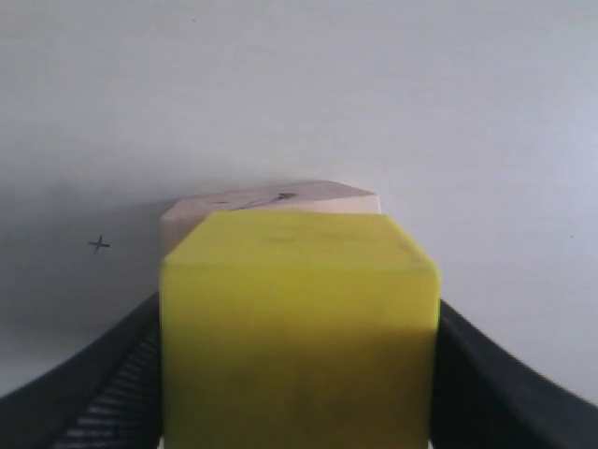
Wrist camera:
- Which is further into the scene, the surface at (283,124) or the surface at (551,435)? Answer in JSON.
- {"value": "surface at (283,124)"}
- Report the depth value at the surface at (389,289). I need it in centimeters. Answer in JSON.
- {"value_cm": 9.6}
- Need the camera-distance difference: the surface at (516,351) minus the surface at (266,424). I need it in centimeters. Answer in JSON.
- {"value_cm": 17.0}
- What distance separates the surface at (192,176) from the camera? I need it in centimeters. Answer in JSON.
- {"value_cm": 23.2}
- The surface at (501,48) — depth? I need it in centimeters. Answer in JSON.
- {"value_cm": 24.8}
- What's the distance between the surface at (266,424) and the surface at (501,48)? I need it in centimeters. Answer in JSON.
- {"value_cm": 22.9}
